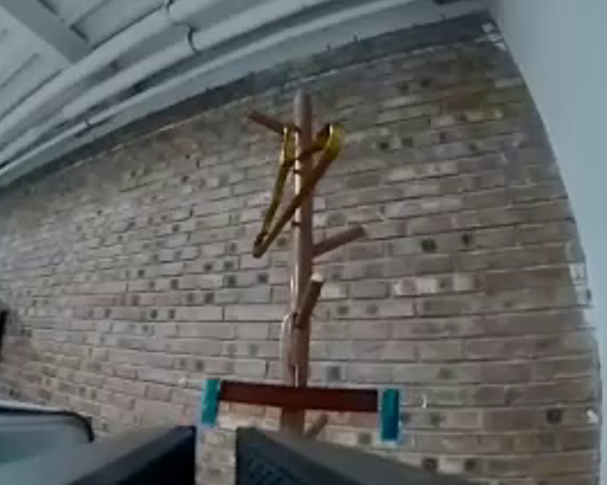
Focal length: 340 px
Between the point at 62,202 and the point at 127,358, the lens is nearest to the point at 127,358.
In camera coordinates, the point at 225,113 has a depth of 5 feet.
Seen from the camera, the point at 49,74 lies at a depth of 5 feet.
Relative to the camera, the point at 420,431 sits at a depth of 3 feet.
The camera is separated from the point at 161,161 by 5 feet.
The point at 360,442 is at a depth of 3 feet.
